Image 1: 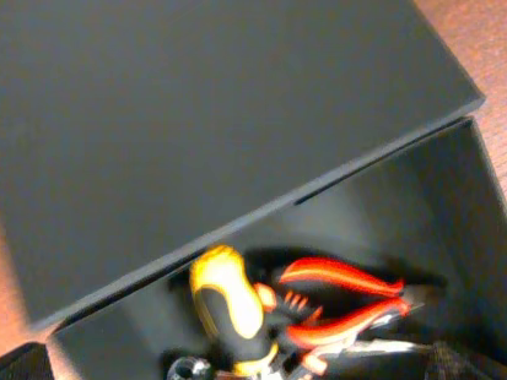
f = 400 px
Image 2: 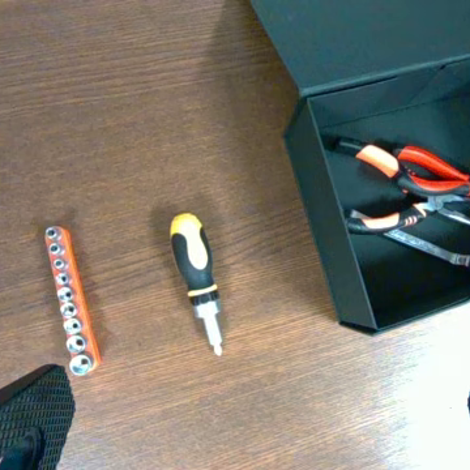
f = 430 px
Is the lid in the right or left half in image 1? left
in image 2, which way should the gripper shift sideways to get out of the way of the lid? left
